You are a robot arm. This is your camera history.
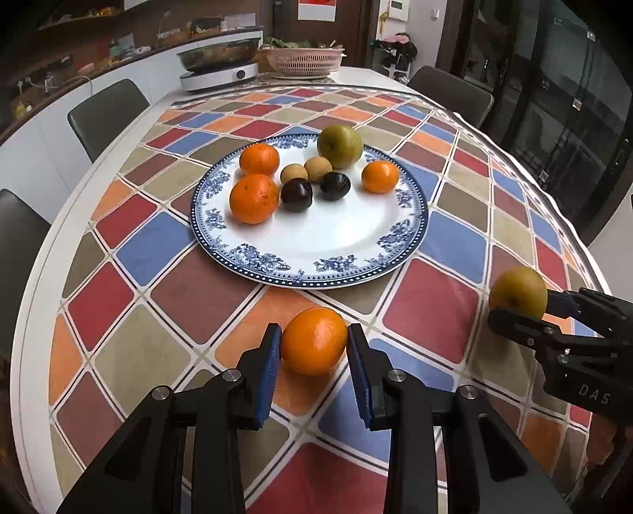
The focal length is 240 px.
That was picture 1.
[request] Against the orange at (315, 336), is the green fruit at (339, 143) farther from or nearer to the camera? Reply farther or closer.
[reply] farther
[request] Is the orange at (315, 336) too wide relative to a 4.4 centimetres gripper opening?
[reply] no
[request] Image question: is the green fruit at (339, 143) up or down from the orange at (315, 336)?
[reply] up
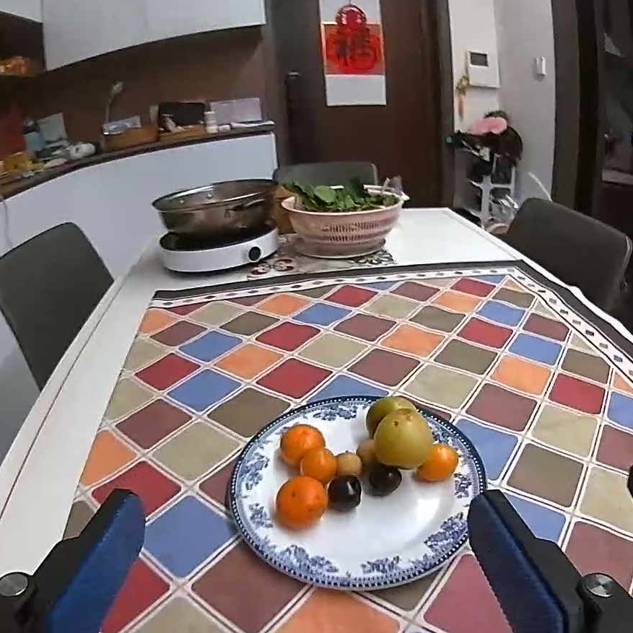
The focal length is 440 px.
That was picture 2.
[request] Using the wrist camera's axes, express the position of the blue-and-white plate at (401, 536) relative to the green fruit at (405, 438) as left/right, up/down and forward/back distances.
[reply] left: 0.3 centimetres, down: 7.7 centimetres and back: 1.4 centimetres
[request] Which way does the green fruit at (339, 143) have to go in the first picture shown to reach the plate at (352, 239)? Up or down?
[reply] down
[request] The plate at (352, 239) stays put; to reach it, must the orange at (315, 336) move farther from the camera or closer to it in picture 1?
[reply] farther
